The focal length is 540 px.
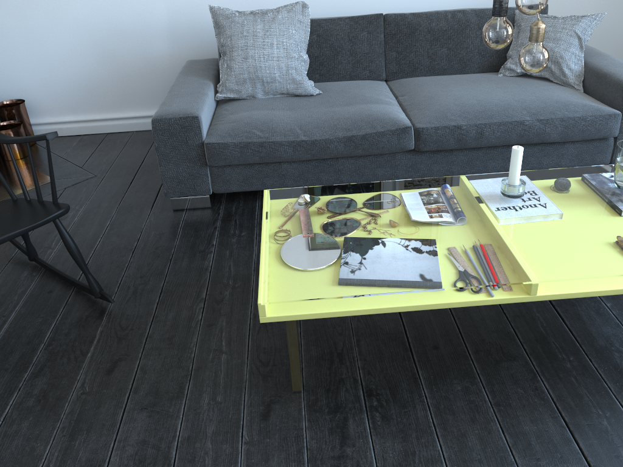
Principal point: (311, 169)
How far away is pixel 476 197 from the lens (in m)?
11.8

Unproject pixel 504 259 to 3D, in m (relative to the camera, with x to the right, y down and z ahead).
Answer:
(3.93, 1.83, 10.90)

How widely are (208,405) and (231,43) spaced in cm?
180

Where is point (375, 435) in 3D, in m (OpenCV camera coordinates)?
(0.17, 0.71, 1.43)

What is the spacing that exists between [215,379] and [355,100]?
1.56m

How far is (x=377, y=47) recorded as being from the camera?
3032 millimetres

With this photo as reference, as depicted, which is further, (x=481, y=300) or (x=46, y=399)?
(x=46, y=399)

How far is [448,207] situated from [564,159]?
31.3 feet

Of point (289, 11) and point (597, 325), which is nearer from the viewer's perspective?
point (597, 325)

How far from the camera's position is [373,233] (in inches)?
468

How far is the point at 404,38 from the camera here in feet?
9.90

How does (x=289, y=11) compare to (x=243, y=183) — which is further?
(x=289, y=11)

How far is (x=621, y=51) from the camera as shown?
11.6 feet

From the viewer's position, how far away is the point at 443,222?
11.7m

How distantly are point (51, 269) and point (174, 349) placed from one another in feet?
2.42

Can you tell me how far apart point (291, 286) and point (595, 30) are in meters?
8.80

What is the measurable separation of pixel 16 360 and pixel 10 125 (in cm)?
200

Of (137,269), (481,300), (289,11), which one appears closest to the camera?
(481,300)

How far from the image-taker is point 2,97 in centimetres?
345

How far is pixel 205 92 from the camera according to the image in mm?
2649

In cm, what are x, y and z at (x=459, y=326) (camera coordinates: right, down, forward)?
(49, 52, 178)

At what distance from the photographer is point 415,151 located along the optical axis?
8.23 feet

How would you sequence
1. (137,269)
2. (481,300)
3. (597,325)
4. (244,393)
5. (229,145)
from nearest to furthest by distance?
(481,300), (244,393), (597,325), (137,269), (229,145)
